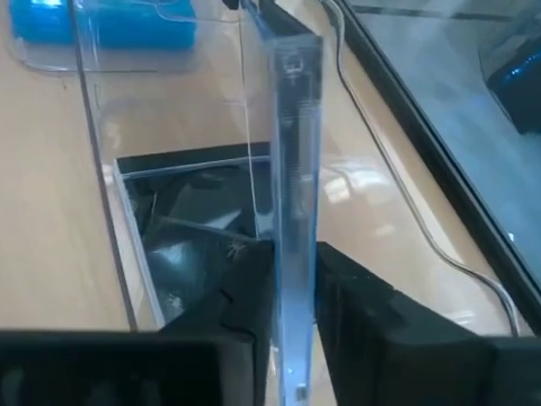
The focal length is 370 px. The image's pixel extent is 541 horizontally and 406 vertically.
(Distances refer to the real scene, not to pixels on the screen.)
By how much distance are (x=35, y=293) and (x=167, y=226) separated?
84 millimetres

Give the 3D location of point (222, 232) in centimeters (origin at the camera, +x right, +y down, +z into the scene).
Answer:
(-3.4, 2.1, 25.4)

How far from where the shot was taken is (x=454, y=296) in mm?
317

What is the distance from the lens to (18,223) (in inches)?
8.08

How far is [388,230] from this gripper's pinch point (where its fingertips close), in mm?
236

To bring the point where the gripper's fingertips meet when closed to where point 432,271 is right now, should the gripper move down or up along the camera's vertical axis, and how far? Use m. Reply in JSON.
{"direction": "down", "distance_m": 0.040}

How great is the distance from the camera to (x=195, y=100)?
0.308 meters

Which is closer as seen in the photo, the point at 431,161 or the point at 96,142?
the point at 96,142

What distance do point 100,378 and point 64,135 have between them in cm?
25.2

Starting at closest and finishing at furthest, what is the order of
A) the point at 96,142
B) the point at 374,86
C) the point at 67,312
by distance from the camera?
the point at 67,312 < the point at 96,142 < the point at 374,86

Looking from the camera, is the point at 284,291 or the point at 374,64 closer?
the point at 284,291

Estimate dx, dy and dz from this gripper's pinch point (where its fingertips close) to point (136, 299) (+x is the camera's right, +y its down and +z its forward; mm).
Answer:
(-85, 38, 102)

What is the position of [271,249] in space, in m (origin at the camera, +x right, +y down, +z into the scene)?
(0.000, 0.013, 0.099)

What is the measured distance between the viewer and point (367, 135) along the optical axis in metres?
0.379

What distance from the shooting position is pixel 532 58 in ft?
7.514

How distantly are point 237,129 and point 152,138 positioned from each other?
0.073 meters

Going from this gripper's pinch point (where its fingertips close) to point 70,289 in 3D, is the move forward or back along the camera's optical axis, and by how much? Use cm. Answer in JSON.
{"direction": "forward", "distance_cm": 9.0}

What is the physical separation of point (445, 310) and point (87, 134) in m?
0.310

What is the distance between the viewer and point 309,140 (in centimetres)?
7.5

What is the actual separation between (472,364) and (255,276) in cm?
4.9

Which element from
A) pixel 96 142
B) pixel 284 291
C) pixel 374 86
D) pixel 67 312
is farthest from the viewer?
pixel 374 86

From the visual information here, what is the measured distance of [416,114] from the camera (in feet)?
1.354

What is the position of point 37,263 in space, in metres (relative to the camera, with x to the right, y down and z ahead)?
(-0.131, 0.034, 0.199)

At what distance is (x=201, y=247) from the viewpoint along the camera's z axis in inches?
9.57

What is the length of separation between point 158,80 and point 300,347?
0.884 ft

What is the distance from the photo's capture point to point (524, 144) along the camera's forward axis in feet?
7.663

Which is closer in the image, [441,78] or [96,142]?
[96,142]
